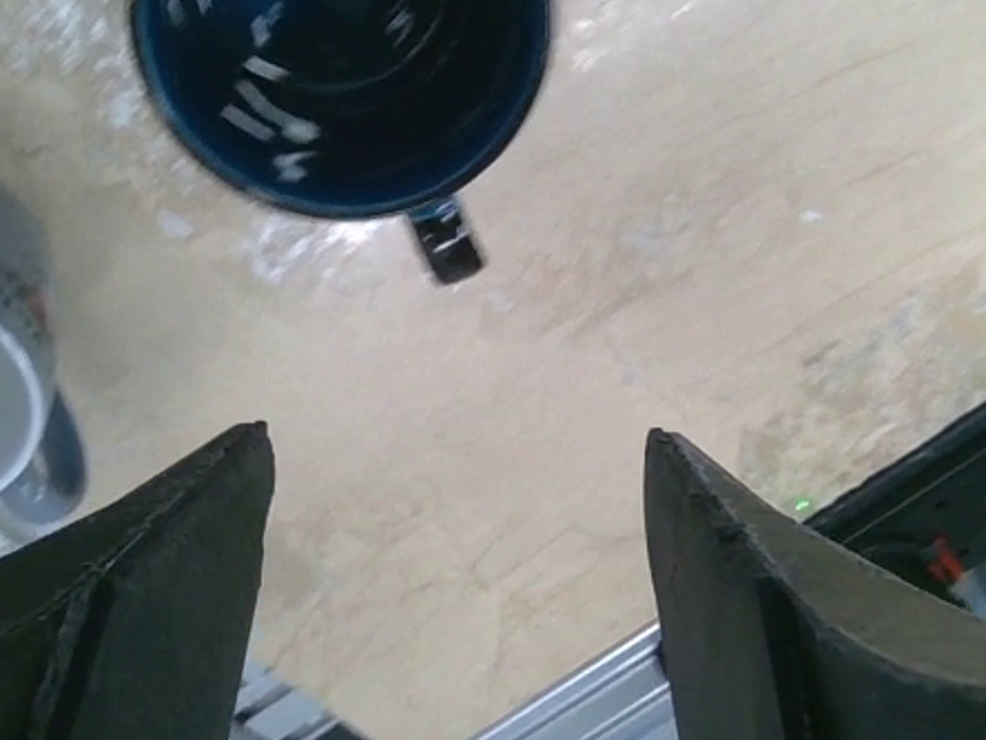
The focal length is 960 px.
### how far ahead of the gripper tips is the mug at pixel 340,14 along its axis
6.5 inches.

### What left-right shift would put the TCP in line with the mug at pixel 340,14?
1.6 inches to the left.

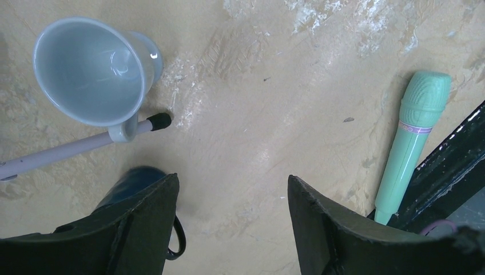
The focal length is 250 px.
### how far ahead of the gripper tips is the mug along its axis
5.2 inches.

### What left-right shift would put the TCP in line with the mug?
5.3 inches to the left.

